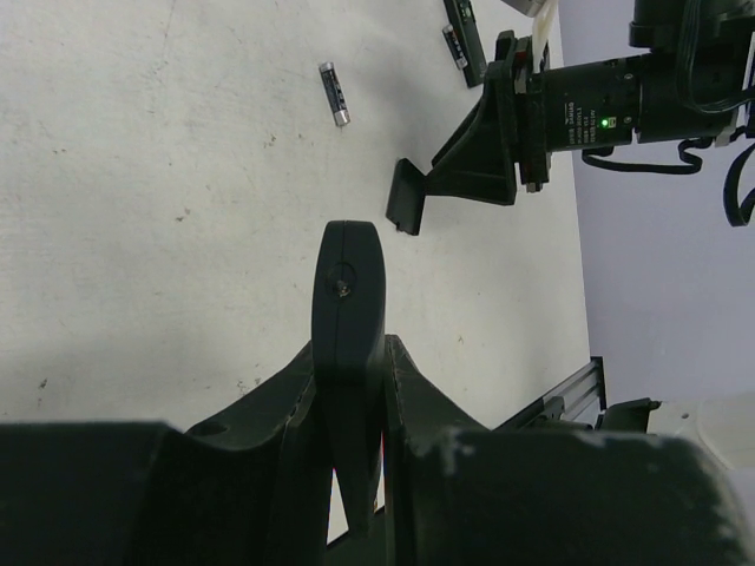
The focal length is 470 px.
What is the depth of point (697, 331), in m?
0.696
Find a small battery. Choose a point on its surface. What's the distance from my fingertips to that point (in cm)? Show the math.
Where the fingertips would meet: at (359, 341), depth ~ 14.9 cm
Small battery: at (328, 76), depth ~ 32.4 cm
Forward = object depth - fingertip depth = 32.4 - 14.9 = 17.5 cm
Right of the fingertips ~ -2.8 cm
Down from the fingertips ~ -16.6 cm
Straight-line distance = sqrt(forward**2 + right**2 + down**2) = sqrt(17.5**2 + (-2.8)**2 + (-16.6)**2) = 24.3 cm
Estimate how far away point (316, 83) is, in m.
0.323
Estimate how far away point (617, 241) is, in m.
0.756
